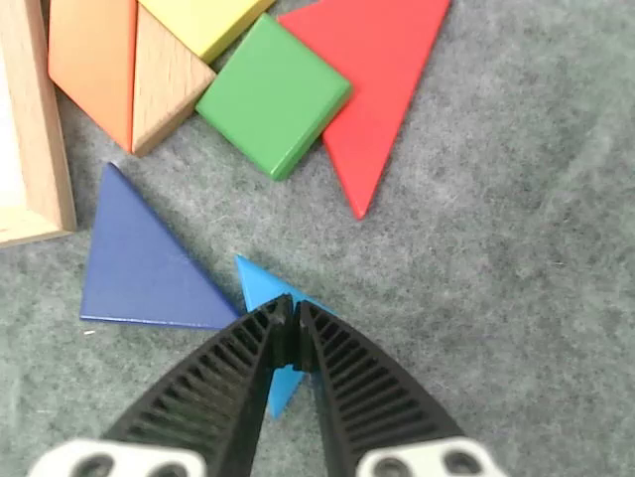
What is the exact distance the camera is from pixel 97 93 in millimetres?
133

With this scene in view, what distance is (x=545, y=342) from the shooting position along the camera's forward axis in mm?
135

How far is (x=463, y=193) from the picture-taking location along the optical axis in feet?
0.46

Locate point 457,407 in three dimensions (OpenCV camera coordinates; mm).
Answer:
(43, 52, 134)

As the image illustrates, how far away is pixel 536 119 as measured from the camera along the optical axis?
14.2 centimetres

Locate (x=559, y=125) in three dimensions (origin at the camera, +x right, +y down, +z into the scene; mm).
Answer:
(77, -34, 142)

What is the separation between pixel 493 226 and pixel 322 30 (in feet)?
0.27

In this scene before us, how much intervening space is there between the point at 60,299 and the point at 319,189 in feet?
0.28

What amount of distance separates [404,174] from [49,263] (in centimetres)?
11.2

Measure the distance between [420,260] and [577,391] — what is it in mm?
60

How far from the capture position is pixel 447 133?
142 millimetres

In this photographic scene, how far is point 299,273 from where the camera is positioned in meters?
0.14

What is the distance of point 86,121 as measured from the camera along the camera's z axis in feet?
0.46

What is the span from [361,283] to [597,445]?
8.4cm

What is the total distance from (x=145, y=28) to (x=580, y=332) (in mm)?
158

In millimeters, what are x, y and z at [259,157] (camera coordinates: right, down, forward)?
(-16, -22, 133)

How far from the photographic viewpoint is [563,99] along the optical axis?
0.468ft

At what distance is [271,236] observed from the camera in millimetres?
138
